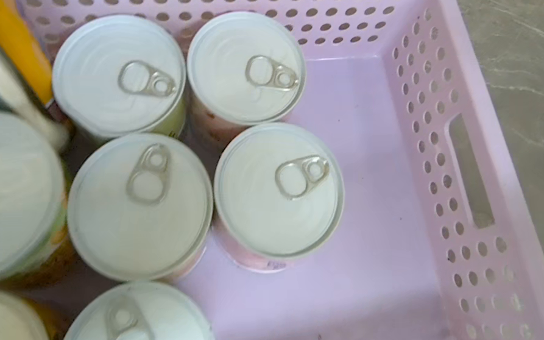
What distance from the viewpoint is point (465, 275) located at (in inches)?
10.64

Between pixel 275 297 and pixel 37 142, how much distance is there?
6.61 inches

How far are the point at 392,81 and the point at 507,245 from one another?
0.494 feet

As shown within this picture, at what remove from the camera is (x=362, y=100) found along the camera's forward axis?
1.087ft

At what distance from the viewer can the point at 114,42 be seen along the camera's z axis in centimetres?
24.1

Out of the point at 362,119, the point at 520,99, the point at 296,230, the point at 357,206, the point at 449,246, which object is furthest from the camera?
the point at 520,99

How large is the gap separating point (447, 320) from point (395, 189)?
0.300 feet

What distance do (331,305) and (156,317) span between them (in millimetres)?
125

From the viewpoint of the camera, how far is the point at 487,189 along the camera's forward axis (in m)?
0.246

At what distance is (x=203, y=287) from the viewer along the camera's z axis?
0.267 meters

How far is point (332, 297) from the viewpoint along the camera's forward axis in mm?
281

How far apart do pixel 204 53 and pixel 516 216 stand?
19.9 cm

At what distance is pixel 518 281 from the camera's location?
23.0 centimetres

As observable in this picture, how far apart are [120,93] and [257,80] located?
3.23 inches

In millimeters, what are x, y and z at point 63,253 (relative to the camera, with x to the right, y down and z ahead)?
(-114, 42, 220)

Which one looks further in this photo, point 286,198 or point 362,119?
point 362,119

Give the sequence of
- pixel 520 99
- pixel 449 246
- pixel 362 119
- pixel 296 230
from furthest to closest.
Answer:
pixel 520 99, pixel 362 119, pixel 449 246, pixel 296 230

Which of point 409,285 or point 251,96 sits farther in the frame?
point 409,285

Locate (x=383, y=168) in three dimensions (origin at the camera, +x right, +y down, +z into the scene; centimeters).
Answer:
(8.5, -0.2, 31.6)

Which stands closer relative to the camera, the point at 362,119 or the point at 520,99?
the point at 362,119

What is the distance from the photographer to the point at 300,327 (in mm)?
271

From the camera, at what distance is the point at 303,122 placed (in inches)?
12.44

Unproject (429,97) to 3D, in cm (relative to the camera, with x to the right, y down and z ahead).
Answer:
(11.0, -4.8, 29.0)
